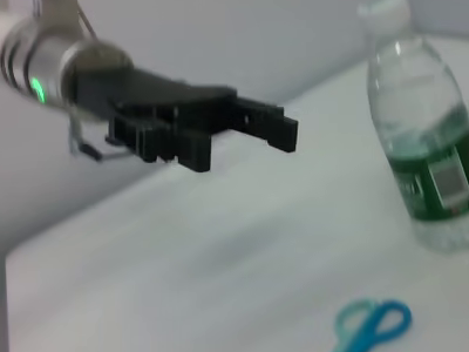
Hit the scissors sideways toward the farthest side edge of the frame. Which way is that, left or right?
Left.
Suppose the scissors gets flicked horizontally so it crosses the whole picture before leaving. Does it go left or right?
Left.
Suppose the bottle at (417,109) gets flicked horizontally so it crosses the whole picture before leaving. Does it go left or right?
Left.
Using screen coordinates where y increases downward, is the dy needed to move a cursor from the scissors to the bottle at (417,109) negative or positive?
Negative.
